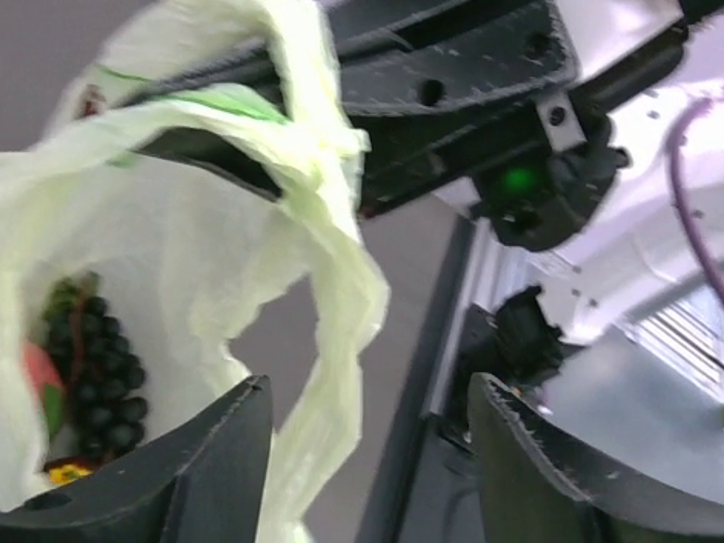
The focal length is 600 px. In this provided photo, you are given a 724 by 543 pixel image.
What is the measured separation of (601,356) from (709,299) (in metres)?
0.45

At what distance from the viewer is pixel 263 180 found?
189 millimetres

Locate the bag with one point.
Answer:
[172,234]

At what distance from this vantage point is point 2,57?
58.9cm

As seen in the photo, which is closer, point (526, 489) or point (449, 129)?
point (526, 489)

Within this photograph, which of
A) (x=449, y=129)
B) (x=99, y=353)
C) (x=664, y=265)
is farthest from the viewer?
(x=664, y=265)

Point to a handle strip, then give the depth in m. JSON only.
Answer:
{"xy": [335, 249], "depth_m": 0.151}

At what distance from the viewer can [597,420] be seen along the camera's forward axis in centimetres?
77.4

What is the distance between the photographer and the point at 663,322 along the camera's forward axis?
1.01 meters

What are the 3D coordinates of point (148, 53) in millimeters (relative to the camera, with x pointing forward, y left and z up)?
(192, 67, 68)

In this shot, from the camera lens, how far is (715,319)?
1127 millimetres

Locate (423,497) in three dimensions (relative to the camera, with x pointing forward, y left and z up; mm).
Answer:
(567, -59, -218)

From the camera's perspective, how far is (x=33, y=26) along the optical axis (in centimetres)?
63.3

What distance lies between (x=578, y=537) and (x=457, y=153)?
0.520 ft

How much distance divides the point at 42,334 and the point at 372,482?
313mm

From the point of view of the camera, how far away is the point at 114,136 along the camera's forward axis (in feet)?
0.48

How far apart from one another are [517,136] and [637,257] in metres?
0.36

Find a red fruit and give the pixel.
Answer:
[39, 380]

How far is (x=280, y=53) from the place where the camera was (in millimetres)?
156

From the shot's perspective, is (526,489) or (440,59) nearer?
(526,489)
